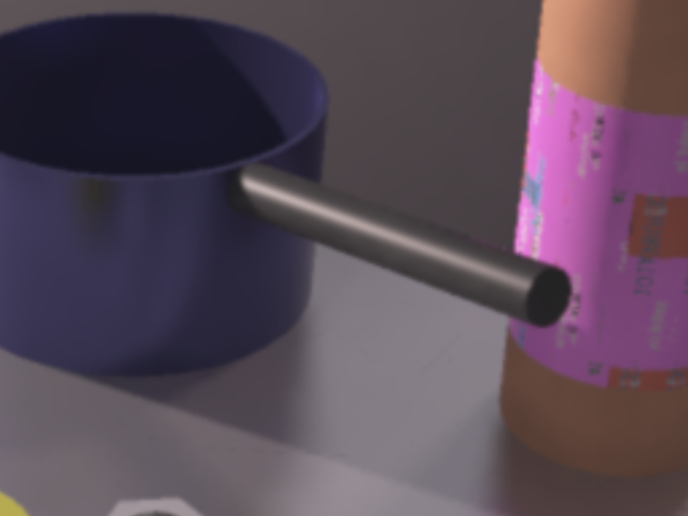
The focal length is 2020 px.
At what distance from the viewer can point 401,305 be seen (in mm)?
912

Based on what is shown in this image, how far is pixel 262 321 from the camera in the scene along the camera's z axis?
0.864m

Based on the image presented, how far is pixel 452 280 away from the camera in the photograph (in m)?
0.718

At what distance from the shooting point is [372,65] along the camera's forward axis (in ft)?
4.325

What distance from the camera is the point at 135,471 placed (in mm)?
790

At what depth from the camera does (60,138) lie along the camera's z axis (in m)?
0.960

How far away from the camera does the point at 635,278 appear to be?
76.6 cm

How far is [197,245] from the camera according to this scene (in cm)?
82.2
